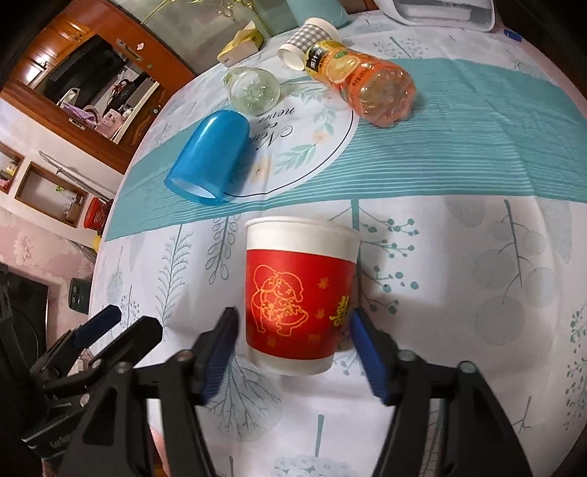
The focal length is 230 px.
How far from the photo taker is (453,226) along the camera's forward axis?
0.13m

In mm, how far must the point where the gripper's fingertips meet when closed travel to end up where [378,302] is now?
55

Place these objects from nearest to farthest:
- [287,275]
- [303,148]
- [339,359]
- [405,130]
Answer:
[287,275], [339,359], [405,130], [303,148]

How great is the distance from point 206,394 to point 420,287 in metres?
0.13

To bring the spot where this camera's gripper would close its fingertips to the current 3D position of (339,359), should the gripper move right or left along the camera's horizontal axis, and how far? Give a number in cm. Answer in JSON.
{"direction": "right", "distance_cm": 2.9}

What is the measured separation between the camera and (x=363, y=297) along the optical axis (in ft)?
0.47

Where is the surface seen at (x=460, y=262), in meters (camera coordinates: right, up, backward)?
(0.110, -0.007, -0.119)

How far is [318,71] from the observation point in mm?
178

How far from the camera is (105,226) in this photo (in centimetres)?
44.5

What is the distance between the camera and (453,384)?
0.06 metres

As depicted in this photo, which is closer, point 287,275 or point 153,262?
point 287,275

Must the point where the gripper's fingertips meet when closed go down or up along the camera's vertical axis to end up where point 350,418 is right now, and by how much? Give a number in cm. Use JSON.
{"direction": "down", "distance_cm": 7.5}

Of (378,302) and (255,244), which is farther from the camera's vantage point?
(378,302)

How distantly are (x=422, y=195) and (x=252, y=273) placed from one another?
0.13m

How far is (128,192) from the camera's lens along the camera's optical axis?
0.41 meters

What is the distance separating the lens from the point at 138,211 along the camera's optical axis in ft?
1.11

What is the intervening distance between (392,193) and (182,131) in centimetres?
42.3

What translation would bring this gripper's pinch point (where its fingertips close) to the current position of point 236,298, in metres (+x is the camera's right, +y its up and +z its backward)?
(-0.051, -0.002, -0.055)

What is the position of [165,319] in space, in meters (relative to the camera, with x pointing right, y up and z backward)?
(-0.148, -0.077, -0.219)

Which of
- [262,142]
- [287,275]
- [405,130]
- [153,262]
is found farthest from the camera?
[153,262]

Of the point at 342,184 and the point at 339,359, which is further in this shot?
the point at 342,184

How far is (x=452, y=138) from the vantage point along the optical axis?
140mm

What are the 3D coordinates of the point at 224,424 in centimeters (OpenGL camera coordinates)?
(-6.3, -15.6, -15.2)

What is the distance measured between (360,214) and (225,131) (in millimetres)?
161

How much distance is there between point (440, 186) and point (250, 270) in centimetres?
14.6

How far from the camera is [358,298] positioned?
143mm
